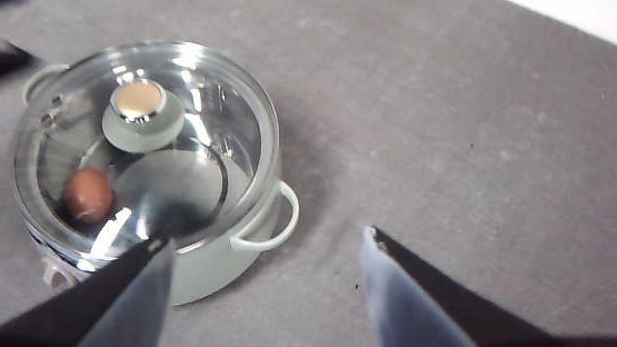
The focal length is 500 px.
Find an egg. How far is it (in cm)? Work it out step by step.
Position in the image: (89, 192)
Edges: (70, 177), (107, 213)
Apparent size = √((107 - 70)² + (213 - 177)²) = 52 px
Actual size ≈ 4.9 cm
Distance from the camera = focal length · actual size / apparent size = 500 · 4.9 / 52 = 47.1 cm
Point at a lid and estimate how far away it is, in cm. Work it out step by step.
Position in the image: (151, 140)
Edges: (15, 176), (276, 122)
Apparent size = √((276 - 15)² + (176 - 122)²) = 267 px
Actual size ≈ 23.3 cm
Distance from the camera = focal length · actual size / apparent size = 500 · 23.3 / 267 = 43.6 cm
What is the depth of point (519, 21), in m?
0.740
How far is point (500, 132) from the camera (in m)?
0.628
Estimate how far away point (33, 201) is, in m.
0.424
